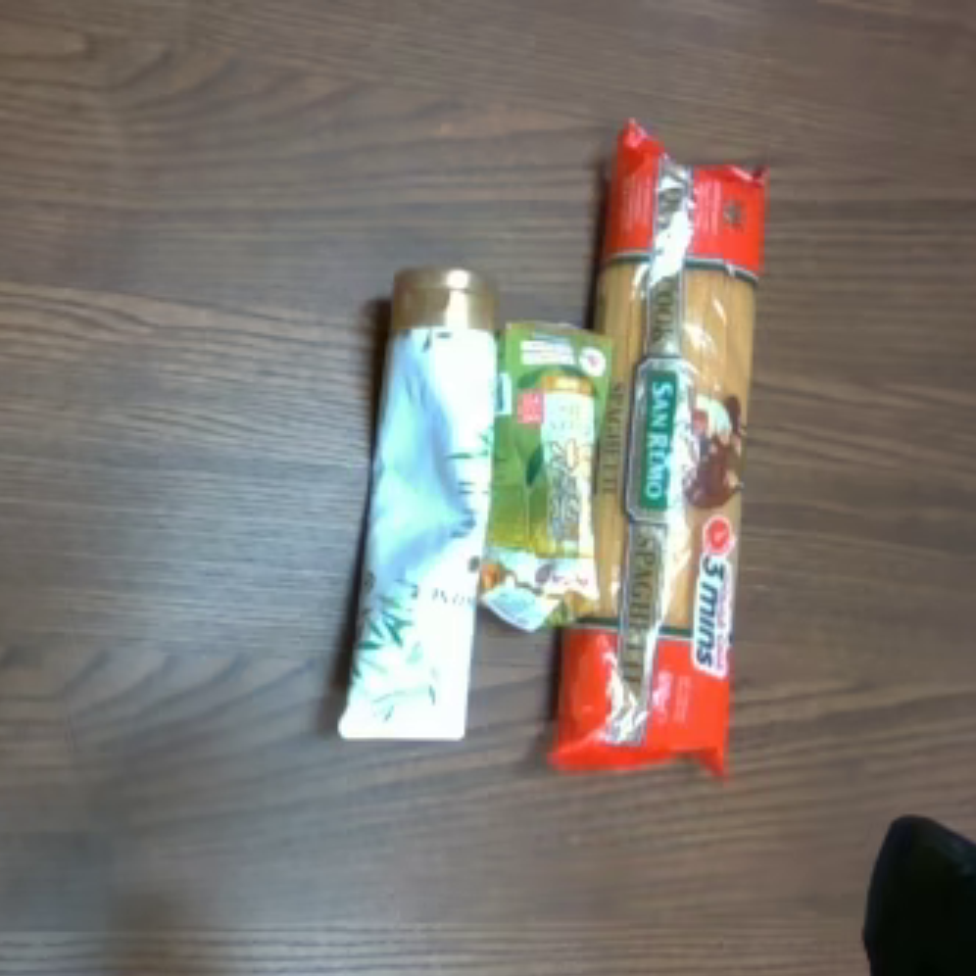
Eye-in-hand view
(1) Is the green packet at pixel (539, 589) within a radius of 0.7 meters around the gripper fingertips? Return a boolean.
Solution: true
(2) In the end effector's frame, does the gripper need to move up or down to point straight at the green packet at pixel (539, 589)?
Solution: down
